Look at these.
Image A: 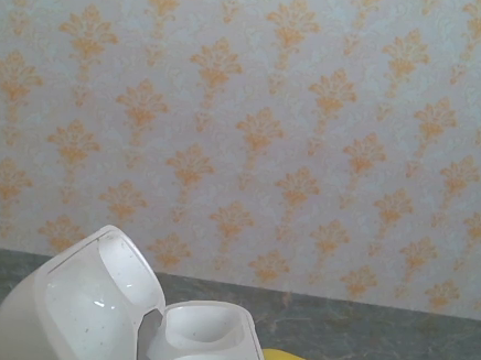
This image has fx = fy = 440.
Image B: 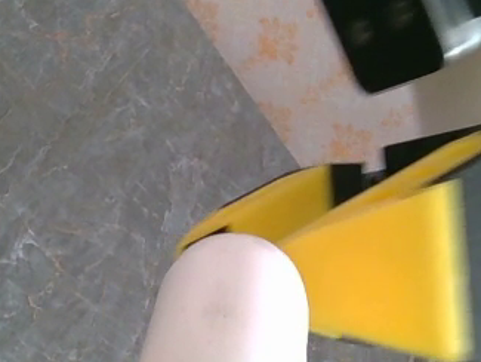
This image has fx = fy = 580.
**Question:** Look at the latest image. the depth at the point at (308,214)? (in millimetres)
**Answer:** 187 millimeters

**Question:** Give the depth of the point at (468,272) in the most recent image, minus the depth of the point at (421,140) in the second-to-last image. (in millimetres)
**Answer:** -470 millimeters

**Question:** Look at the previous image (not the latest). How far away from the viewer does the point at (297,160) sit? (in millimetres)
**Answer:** 561 millimeters

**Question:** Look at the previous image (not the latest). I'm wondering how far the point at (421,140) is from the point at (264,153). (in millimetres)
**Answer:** 205 millimeters

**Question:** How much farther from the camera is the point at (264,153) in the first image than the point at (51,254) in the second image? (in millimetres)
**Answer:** 209 millimeters

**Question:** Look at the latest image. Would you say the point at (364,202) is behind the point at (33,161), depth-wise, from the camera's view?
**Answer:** no

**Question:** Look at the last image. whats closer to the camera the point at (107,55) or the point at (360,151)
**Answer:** the point at (107,55)

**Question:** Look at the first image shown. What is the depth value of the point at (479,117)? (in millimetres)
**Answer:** 584 millimeters

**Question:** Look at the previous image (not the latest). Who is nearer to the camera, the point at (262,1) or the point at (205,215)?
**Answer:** the point at (262,1)

